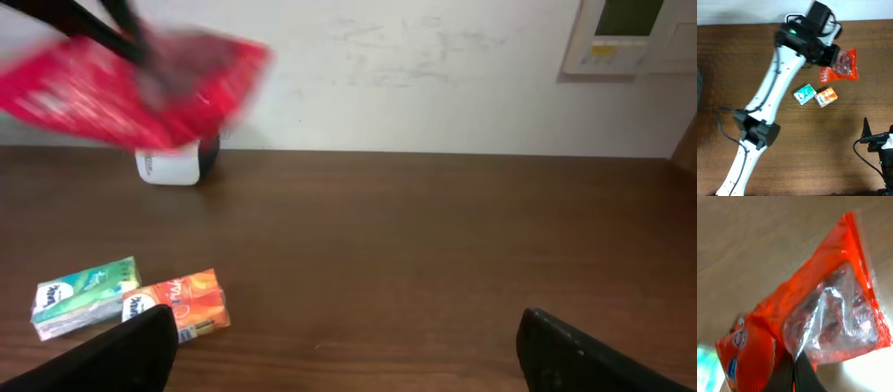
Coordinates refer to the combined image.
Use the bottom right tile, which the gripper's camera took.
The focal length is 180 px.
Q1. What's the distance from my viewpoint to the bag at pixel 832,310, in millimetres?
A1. 98

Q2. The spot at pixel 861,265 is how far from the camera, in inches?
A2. 3.9

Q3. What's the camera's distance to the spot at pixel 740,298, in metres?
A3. 0.276

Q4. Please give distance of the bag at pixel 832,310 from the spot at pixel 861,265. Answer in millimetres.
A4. 30

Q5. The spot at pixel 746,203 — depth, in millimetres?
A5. 281

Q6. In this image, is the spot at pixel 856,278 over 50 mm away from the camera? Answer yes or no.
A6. yes

